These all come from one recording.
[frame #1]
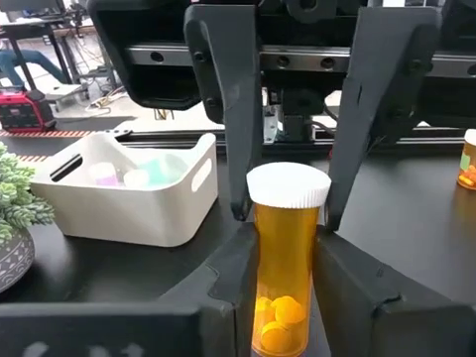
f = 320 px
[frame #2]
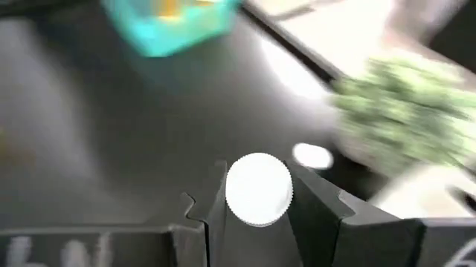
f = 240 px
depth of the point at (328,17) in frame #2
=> About 81.4 inches.
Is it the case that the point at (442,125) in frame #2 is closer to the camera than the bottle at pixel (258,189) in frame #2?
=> No.
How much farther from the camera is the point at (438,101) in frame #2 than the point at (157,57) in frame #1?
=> 3.1 inches.
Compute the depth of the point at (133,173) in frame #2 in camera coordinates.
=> About 11.7 inches.
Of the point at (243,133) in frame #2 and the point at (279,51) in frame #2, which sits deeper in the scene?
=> The point at (279,51) in frame #2.
